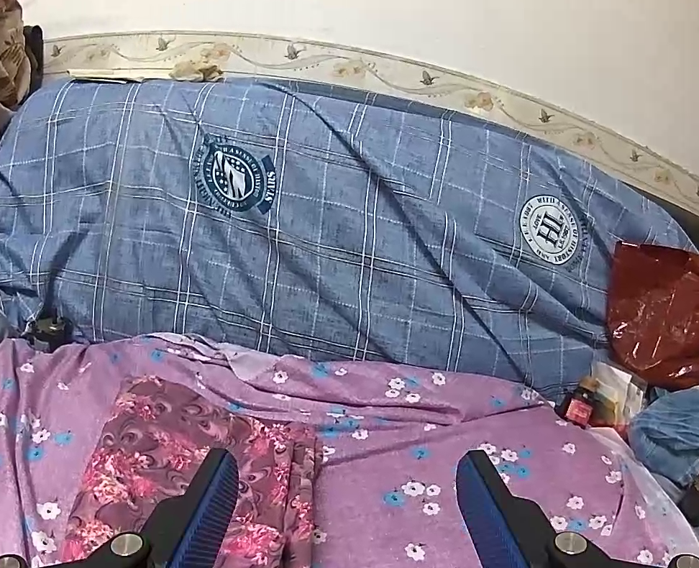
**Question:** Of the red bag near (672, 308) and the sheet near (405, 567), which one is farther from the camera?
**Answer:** I'd go with the red bag.

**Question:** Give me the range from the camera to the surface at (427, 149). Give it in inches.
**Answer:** That's 28.2 inches.

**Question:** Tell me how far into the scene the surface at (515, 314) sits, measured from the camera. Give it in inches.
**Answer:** It's roughly 27.7 inches from the lens.

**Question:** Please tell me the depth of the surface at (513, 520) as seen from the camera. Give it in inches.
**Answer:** Around 3.2 inches.

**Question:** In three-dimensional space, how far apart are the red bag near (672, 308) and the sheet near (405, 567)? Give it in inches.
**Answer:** Approximately 24.7 inches.

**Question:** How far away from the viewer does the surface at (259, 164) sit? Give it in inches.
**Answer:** That's 26.3 inches.

